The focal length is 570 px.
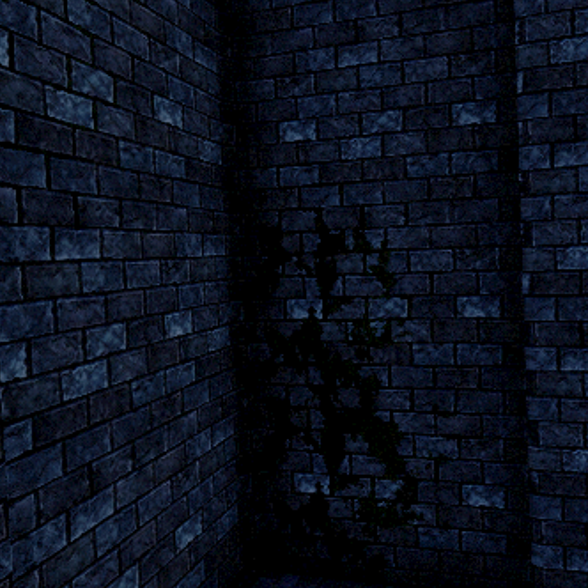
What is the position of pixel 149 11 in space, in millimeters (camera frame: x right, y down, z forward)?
(-984, -1985, 4032)

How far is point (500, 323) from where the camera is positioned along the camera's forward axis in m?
4.39

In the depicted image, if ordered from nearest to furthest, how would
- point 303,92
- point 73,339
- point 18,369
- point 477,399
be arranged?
point 18,369 → point 73,339 → point 477,399 → point 303,92

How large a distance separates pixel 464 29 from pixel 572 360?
8.89 feet

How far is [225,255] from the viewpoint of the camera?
5.00m

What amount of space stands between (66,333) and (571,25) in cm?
388

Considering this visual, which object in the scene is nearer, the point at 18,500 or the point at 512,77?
the point at 18,500

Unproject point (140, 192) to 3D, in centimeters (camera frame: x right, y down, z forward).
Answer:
(-100, -70, 393)

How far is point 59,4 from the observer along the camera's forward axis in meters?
3.28

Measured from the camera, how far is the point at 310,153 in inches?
192

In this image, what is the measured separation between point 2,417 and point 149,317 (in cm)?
122

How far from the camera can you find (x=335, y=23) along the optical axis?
4.69 metres

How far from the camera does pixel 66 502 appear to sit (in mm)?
3328

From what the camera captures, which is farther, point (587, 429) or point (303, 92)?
point (303, 92)

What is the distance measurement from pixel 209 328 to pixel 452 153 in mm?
2430

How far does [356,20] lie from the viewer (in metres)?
4.62

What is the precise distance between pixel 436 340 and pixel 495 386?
23.3 inches

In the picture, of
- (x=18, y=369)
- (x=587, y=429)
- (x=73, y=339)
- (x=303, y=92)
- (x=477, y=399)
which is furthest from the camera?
(x=303, y=92)

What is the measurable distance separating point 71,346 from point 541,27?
3.77 metres

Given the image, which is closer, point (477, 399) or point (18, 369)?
point (18, 369)

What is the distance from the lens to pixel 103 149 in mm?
3604

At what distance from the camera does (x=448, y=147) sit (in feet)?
14.5

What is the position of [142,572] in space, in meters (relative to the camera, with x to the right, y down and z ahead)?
(-0.96, 1.81, 3.93)
